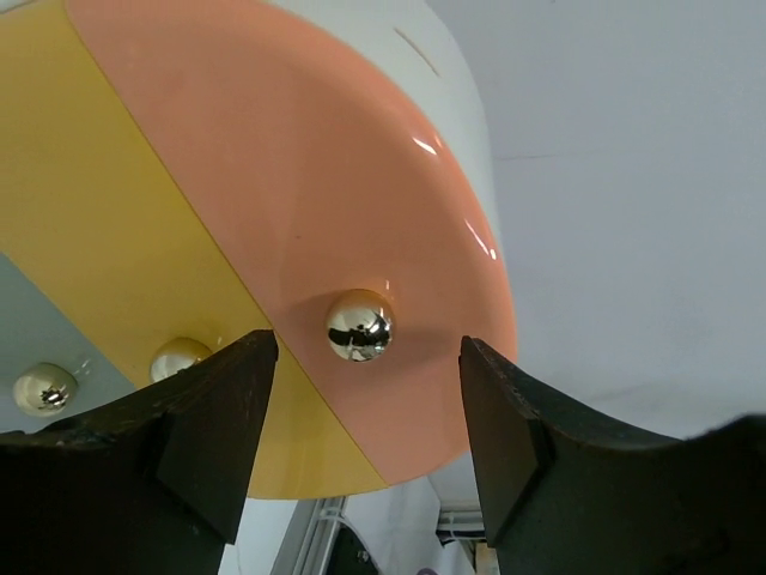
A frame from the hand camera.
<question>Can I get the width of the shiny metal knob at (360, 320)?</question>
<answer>0.021 m</answer>
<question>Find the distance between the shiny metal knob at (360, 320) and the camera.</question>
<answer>0.148 m</answer>
